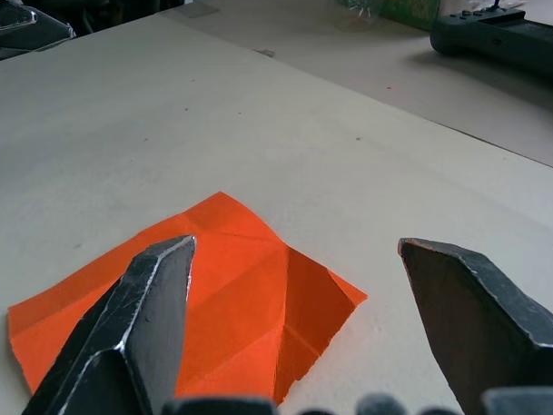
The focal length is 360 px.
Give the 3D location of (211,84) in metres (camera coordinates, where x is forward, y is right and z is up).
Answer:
(0.353, -0.065, 0.123)

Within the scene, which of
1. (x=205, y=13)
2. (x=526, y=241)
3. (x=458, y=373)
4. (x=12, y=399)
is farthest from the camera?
(x=205, y=13)

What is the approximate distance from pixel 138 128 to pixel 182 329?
10.06 inches

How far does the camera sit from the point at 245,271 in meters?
0.184

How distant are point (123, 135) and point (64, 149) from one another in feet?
0.159

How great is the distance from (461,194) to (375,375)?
127 mm

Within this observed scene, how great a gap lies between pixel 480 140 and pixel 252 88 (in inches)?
7.96

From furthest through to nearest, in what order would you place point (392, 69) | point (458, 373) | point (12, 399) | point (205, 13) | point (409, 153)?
point (205, 13) → point (392, 69) → point (409, 153) → point (12, 399) → point (458, 373)

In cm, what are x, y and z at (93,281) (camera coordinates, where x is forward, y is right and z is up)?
(18.8, -9.8, -3.9)

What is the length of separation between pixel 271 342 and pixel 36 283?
0.134 m

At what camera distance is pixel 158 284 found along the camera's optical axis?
0.241ft

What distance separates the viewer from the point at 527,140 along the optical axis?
0.245 meters

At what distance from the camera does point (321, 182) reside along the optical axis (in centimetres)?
23.4

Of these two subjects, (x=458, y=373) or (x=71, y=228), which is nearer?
(x=458, y=373)

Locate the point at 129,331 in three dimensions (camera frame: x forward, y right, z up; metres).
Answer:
(0.061, -0.025, -0.021)

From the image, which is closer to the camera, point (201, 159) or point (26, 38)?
point (26, 38)

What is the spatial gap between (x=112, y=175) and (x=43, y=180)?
5.4 cm

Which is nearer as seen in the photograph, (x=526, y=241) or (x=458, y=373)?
(x=458, y=373)

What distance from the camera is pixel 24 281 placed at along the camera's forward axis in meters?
0.193

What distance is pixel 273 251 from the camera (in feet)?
0.630

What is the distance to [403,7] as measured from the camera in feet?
1.344

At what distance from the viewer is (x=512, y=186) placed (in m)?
0.215

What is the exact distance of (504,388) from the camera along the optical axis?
0.061 meters
